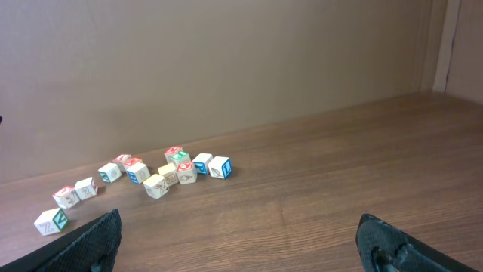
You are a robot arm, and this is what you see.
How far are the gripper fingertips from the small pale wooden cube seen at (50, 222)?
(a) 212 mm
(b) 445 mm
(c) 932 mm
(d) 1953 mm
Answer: b
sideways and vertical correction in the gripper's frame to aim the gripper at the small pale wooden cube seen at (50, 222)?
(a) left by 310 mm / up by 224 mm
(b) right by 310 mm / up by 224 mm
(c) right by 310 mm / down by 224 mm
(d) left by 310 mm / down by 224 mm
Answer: d
